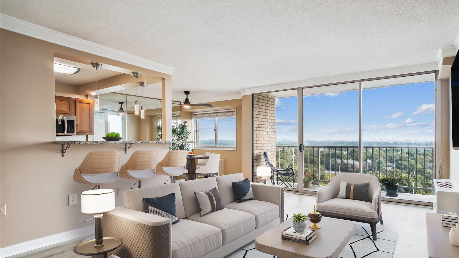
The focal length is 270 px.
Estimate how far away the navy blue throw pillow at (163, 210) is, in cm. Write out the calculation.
Edge pixels: (142, 208), (176, 208)
Actual size ≈ 32.1 cm
Size in the image = 176 − 142 = 34 px
Distance from the camera = focal length × actual size ÷ size in the image = 270 × 32.1 ÷ 34 = 254.9 cm
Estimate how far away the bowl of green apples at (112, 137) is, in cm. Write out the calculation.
Edge pixels: (102, 138), (122, 138)
Actual size ≈ 28.7 cm
Size in the image = 122 − 102 = 20 px
Distance from the camera = focal length × actual size ÷ size in the image = 270 × 28.7 ÷ 20 = 387.4 cm
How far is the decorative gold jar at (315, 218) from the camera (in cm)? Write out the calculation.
Edge pixels: (314, 205), (314, 229)
Actual size ≈ 24.3 cm
Size in the image = 229 − 205 = 24 px
Distance from the camera = focal length × actual size ÷ size in the image = 270 × 24.3 ÷ 24 = 273.4 cm
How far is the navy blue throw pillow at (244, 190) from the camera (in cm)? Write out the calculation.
Edge pixels: (240, 181), (245, 201)
Actual size ≈ 28.0 cm
Size in the image = √((245 − 240)² + (201 − 181)²) = 21 px
Distance from the camera = focal length × actual size ÷ size in the image = 270 × 28.0 ÷ 21 = 360.0 cm
